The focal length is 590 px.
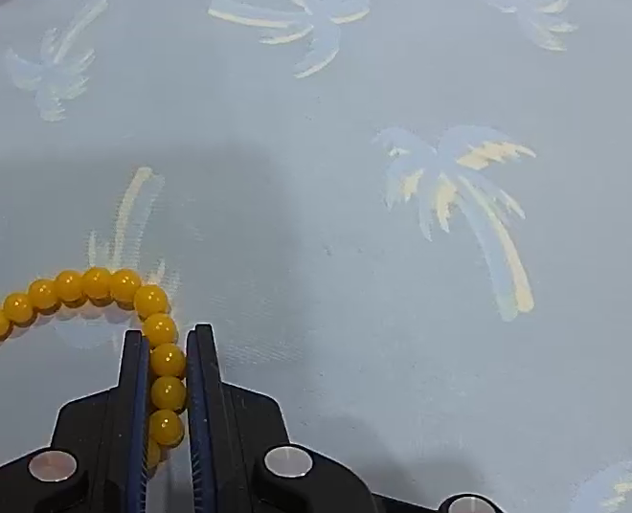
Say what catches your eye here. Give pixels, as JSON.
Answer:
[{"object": "light bead bracelet", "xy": [60, 289]}]

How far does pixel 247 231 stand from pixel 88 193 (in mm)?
46

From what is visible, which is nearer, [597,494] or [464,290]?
[597,494]

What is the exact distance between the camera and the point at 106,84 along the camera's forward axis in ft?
0.549

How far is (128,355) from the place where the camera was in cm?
10.6

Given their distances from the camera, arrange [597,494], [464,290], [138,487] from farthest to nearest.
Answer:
[464,290] → [597,494] → [138,487]

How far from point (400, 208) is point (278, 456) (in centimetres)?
7.9

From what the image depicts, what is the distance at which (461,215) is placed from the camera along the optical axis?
14.3cm

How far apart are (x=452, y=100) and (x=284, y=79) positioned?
1.89 inches

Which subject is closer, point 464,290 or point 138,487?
point 138,487

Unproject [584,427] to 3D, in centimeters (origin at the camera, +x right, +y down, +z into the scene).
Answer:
(6.1, 3.8, 11.8)

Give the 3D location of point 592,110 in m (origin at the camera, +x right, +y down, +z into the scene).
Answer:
(0.082, -0.039, 0.156)

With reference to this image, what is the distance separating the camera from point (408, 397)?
0.124 m

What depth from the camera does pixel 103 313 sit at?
13.4 cm

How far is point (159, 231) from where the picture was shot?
0.472 feet

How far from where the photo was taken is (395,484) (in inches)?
4.55

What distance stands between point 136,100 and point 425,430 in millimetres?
120

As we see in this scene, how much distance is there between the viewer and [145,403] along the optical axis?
0.307ft
